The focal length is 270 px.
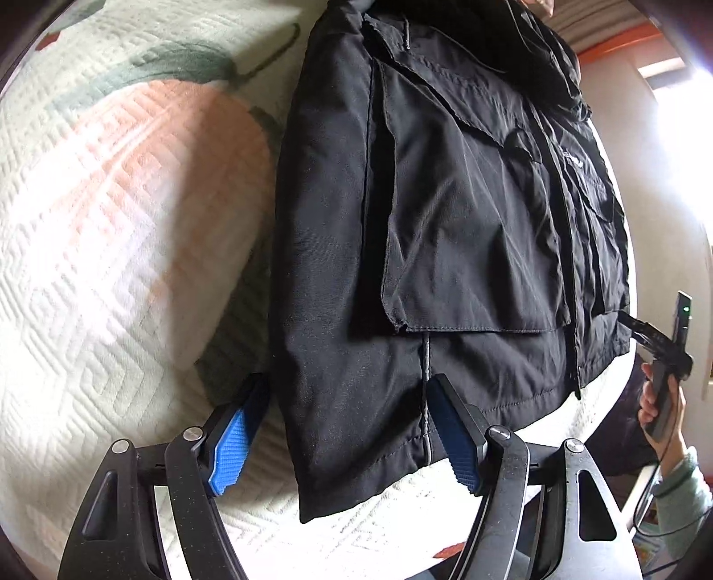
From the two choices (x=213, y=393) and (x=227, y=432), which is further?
(x=213, y=393)

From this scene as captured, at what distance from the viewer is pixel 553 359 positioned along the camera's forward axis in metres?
0.165

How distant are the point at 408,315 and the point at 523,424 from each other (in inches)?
5.16

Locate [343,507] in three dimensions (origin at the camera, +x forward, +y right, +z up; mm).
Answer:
(91, -3, -84)

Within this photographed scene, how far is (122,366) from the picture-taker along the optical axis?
88 millimetres

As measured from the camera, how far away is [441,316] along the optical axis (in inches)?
4.55

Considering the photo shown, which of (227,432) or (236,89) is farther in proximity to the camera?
(236,89)

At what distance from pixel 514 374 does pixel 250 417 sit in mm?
147

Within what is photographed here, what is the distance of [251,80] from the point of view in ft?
0.375

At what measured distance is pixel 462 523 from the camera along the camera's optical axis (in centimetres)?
14.3

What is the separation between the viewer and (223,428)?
2.92 inches

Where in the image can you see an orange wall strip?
(624, 40)

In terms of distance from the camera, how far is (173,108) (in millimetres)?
97

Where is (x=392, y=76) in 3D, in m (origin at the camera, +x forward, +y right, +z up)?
(0.110, 0.022, 0.123)

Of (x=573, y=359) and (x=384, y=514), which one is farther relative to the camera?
(x=573, y=359)

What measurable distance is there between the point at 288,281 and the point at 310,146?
0.176 feet

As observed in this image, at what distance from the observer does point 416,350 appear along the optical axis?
11.4cm

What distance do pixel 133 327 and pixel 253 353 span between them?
58 mm

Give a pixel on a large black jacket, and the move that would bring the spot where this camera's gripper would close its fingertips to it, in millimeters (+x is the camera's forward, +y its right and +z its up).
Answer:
(445,214), offset (-16, 43, 75)
